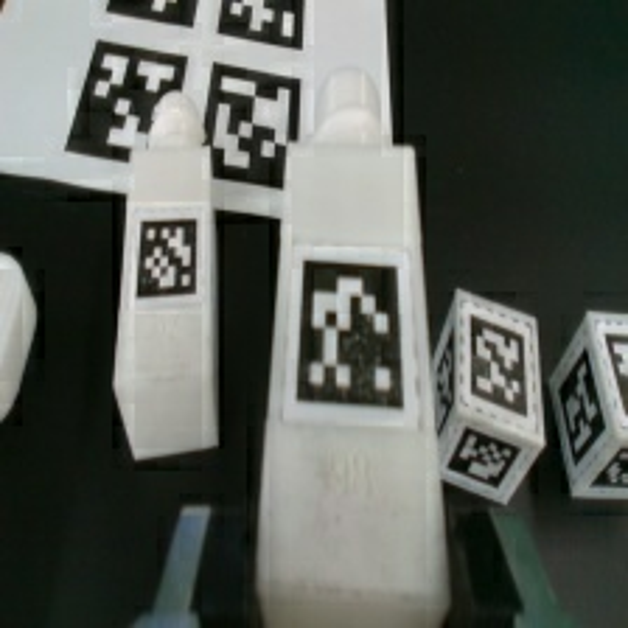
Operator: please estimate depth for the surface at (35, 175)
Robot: About 8.0 in
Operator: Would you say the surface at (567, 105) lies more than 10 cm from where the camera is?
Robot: Yes
